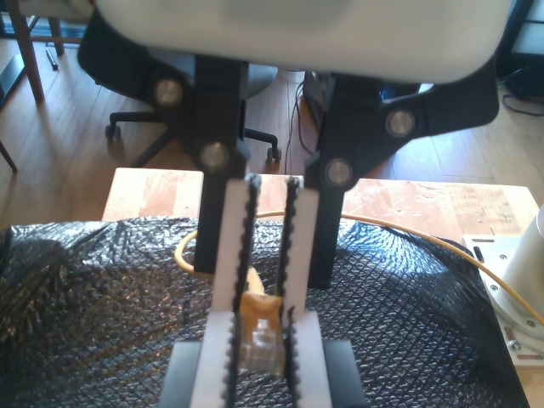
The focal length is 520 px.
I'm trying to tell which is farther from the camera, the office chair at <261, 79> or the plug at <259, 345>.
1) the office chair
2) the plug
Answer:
1
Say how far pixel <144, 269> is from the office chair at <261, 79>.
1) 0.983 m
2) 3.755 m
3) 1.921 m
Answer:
1
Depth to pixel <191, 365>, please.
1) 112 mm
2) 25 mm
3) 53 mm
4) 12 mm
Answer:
1
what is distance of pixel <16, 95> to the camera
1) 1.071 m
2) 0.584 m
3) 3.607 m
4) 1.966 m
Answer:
4
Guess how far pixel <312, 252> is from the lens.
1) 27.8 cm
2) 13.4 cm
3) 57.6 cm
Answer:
2
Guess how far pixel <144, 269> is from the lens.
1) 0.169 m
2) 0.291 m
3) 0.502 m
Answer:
3
